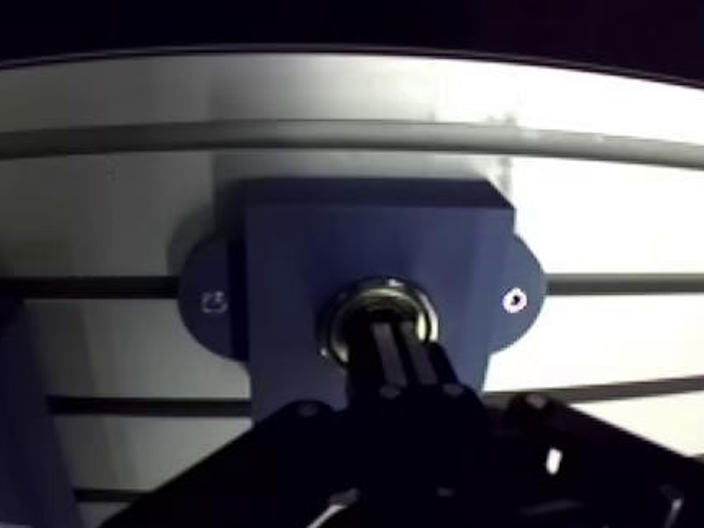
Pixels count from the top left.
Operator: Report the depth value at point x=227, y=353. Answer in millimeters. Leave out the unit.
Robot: 198
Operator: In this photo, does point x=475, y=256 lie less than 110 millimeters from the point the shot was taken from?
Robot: no
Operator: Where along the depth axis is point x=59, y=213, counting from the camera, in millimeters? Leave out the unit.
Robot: 181
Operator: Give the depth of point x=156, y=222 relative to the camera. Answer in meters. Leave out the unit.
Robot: 0.187
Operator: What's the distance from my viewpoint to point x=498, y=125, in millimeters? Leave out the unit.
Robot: 186
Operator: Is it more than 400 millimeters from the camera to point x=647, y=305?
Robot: no
